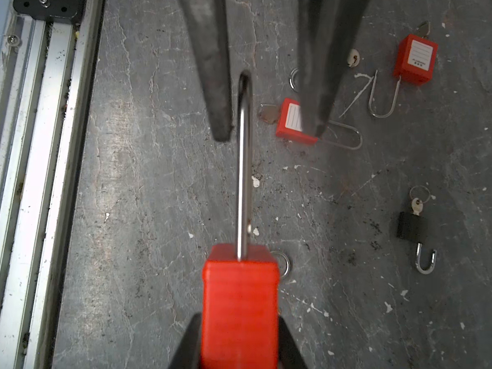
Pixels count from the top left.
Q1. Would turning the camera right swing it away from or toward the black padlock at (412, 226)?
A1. Toward.

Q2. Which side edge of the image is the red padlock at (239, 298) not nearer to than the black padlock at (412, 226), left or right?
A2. Right.

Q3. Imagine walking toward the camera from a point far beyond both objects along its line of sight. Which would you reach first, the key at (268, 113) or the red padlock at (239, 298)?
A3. The key.

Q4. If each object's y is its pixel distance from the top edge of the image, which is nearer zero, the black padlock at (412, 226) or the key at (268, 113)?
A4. The key.

